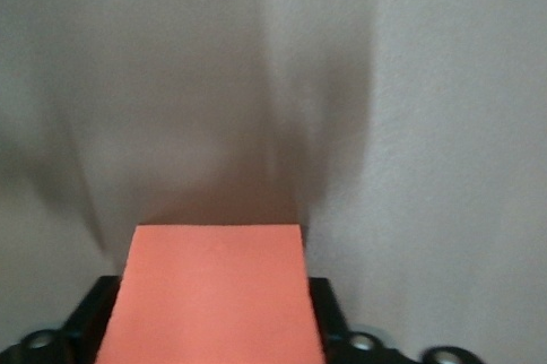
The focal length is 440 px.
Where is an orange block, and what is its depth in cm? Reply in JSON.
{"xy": [210, 311], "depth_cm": 12.9}
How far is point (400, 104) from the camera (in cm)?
14.3
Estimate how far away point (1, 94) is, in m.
0.142
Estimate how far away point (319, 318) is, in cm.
13.0
